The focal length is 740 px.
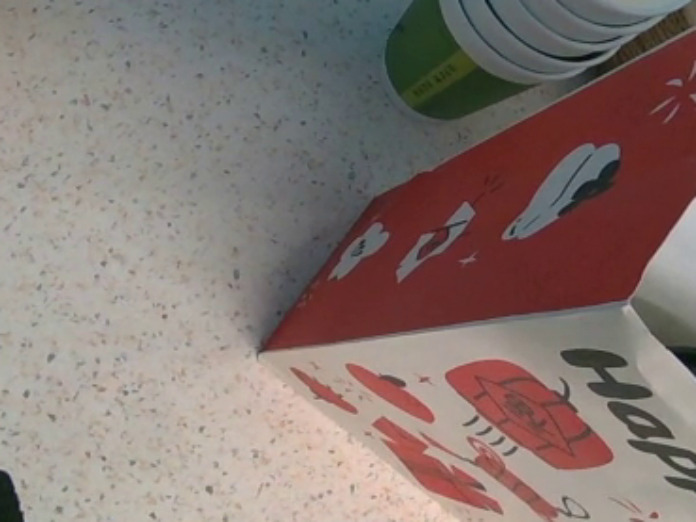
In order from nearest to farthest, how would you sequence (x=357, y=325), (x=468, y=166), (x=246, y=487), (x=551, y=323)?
(x=551, y=323)
(x=357, y=325)
(x=468, y=166)
(x=246, y=487)

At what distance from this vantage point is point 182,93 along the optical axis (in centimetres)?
38.1

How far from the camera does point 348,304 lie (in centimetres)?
29.1

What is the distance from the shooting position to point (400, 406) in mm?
283

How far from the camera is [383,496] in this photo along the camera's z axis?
0.39 metres

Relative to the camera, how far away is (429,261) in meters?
0.25

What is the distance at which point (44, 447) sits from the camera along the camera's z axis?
0.33 metres

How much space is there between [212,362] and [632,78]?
0.24 m

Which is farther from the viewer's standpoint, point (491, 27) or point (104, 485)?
point (104, 485)

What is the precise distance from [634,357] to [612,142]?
78 millimetres

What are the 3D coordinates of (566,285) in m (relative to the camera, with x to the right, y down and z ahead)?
(0.046, 0.005, 0.153)

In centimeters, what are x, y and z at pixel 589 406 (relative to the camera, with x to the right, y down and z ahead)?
(5.5, 3.3, 16.6)

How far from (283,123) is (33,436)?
0.20 meters

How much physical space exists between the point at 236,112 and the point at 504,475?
0.755 feet

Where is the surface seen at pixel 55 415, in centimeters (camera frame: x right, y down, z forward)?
(-13.3, 7.0, 33.7)

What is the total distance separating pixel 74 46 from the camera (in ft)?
1.20

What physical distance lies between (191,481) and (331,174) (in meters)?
0.17

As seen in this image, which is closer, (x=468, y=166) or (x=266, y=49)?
(x=468, y=166)

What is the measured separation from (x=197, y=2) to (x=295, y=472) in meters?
0.25

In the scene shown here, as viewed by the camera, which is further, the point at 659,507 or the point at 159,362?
the point at 159,362

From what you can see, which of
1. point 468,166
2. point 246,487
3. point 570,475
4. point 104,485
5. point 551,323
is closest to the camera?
point 551,323

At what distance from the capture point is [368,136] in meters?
0.41

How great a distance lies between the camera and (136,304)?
0.36 meters
